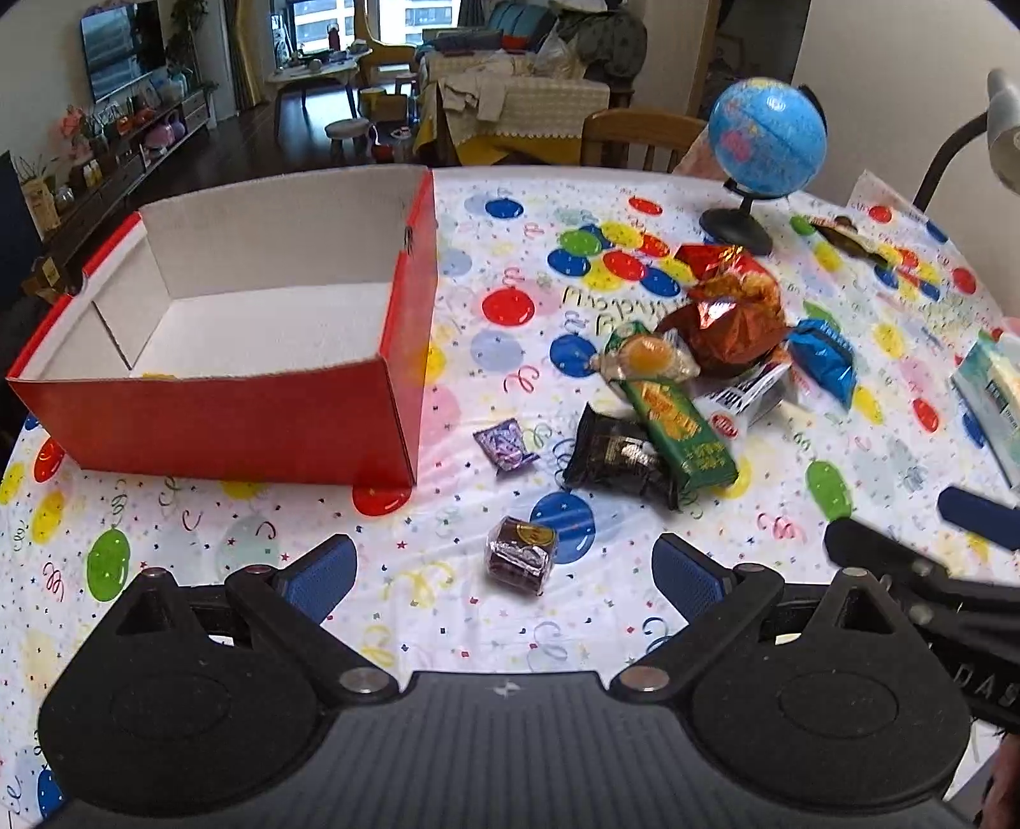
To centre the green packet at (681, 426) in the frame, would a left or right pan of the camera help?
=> Right.
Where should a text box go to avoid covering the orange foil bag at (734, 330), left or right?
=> Left.
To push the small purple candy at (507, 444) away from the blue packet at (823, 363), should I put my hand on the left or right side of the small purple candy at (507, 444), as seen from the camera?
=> Right.
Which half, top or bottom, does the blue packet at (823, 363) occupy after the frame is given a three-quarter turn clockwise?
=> Top.
